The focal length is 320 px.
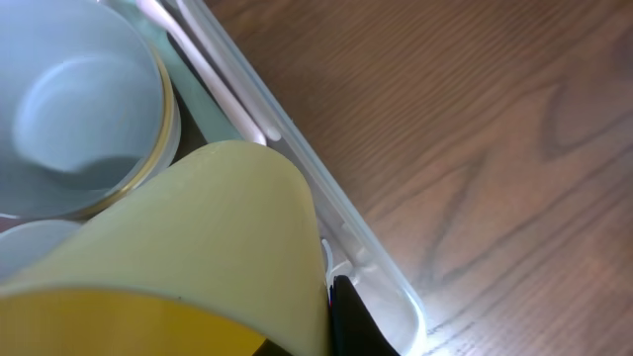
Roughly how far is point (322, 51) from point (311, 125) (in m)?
0.06

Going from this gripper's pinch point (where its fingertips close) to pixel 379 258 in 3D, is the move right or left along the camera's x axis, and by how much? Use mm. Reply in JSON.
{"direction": "right", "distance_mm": 45}

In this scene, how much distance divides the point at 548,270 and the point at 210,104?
0.28m

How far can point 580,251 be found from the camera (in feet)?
0.80

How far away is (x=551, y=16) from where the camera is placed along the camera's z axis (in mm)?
253

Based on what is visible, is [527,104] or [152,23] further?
[527,104]

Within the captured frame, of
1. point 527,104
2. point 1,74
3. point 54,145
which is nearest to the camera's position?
point 1,74

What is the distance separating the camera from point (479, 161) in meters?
0.24

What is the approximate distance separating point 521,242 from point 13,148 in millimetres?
344

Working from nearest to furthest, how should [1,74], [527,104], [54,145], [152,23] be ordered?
1. [1,74]
2. [54,145]
3. [152,23]
4. [527,104]

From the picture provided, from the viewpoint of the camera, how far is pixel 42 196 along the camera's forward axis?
180mm

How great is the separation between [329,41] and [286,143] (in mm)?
85

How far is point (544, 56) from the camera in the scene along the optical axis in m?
0.25

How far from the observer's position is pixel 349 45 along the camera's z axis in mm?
242

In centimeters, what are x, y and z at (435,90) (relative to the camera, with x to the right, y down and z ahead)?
(8.9, -6.7, 24.4)

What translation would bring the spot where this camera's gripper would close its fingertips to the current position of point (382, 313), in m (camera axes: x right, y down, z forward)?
(0.046, 0.063, 0.134)

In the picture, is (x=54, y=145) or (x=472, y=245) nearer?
(x=54, y=145)

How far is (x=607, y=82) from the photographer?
25.2 cm

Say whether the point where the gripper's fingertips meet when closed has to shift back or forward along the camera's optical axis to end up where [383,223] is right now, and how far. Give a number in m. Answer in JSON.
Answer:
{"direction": "forward", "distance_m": 0.139}

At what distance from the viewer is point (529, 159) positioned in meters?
0.24

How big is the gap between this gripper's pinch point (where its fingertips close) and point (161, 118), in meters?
0.12

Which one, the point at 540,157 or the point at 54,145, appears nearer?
the point at 54,145

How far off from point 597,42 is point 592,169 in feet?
0.34

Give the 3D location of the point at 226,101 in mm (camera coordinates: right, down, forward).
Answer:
(-66, -56, 231)

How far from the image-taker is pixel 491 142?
0.24 m

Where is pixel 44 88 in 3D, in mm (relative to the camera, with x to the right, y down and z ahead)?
(-173, -57, 200)

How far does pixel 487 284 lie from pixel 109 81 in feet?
0.97
